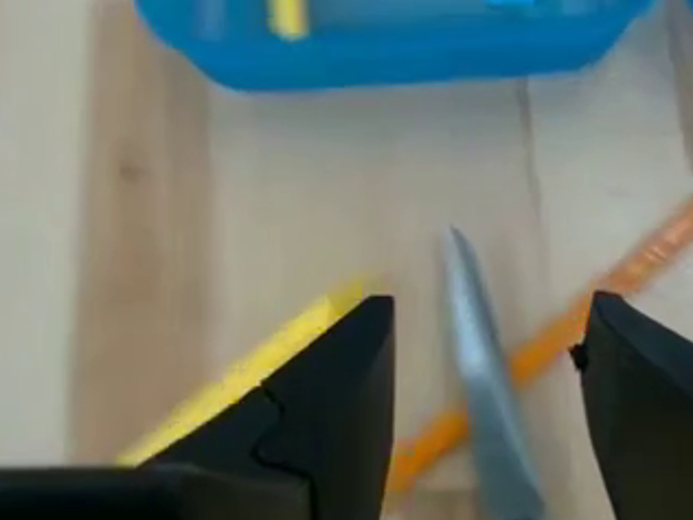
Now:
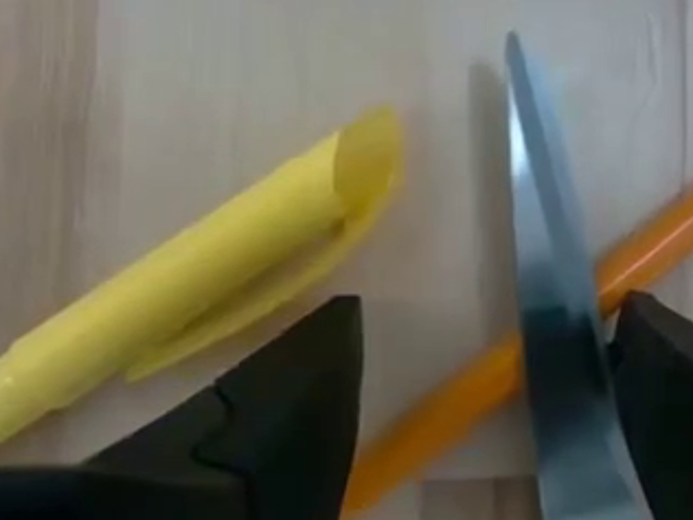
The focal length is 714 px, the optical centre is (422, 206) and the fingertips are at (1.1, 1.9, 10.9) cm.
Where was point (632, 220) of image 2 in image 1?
[529, 329]
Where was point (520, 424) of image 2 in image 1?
[468, 454]
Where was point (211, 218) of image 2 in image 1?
[273, 338]
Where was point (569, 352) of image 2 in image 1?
[496, 404]
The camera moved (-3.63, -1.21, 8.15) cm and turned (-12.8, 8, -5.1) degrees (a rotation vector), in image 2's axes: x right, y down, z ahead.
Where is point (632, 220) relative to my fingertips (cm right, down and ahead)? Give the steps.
Match in image 1: (529, 329)
Lens distortion: small
Without the rotation = (529, 329) rotated by (12.8, -8, 5.1) degrees = (423, 172)
Parallax in x = 423 − 632 = -209 px
Pixels from centre = 423 − 422 = 1 px
Depth = (focal length × move right − pixels from centre × move ahead) ÷ parallax = (714 × (-3.63) − 1 × 8.15) ÷ (-209) = (-2591.82 − 8.15) ÷ (-209) = -2599.97 ÷ (-209) = 12.4 cm
Right of the camera = (x − centre x) × depth ÷ focal length = (632 − 422) × 12.4 ÷ 714 = 3.6 cm
Down from the camera = (y − centre y) × depth ÷ focal length = (220 − 206) × 12.4 ÷ 714 = 0.2 cm
From the fingertips = (right, down, depth) − fingertips = (3.6, 0.2, 12.4) − (1.1, 1.9, 10.9) = (2.5, -1.7, 1.5) cm
Between the fingers? no
